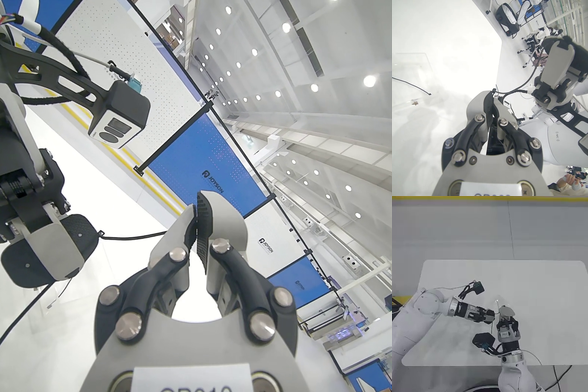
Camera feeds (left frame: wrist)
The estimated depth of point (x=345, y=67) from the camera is 297 cm.
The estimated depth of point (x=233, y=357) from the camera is 5 cm.
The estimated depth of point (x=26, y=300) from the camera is 22 cm.
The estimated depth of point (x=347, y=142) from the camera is 376 cm.
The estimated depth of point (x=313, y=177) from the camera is 528 cm.
